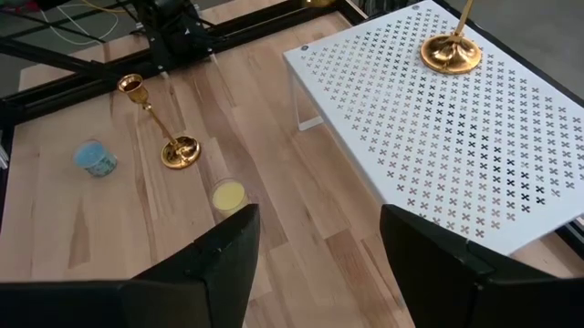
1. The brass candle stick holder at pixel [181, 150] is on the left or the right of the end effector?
left
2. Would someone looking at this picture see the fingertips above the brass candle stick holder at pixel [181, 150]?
no
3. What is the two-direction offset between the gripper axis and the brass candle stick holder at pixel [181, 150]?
left: 206 millimeters, down: 96 millimeters
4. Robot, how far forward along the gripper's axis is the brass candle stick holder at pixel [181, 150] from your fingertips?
378 millimeters
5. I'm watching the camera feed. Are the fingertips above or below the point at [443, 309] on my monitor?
above
